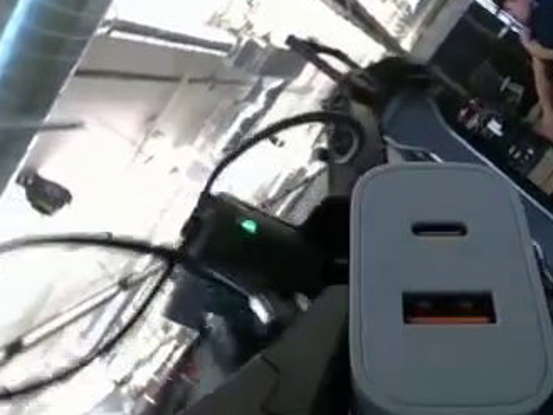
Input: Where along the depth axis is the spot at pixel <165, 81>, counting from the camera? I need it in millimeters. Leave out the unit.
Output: 4042
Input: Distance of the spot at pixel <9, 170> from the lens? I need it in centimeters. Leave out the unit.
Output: 305.3
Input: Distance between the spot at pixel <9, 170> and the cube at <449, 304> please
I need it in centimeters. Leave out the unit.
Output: 327.9
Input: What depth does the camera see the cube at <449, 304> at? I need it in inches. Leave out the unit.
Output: 2.9
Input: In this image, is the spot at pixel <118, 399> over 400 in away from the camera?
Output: No.
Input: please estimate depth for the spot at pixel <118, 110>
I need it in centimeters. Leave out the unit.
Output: 388.6
